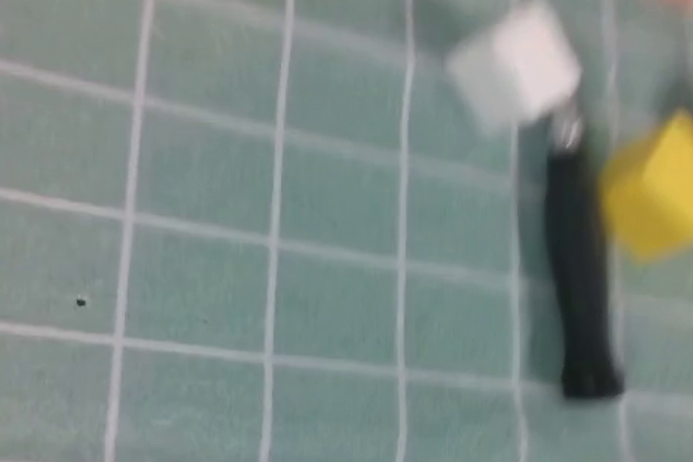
What does the white block at pixel [513, 63] measure across in m? Answer in JSON. -> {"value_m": 0.044}
I'm wondering how far the black-handled screwdriver at pixel [578, 276] is from the yellow block at pixel [666, 187]. Use m. Answer in JSON. -> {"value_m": 0.050}
How far off is the yellow block at pixel [666, 187] from whoever took this picture in m? Answer in JSON. -> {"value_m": 0.345}
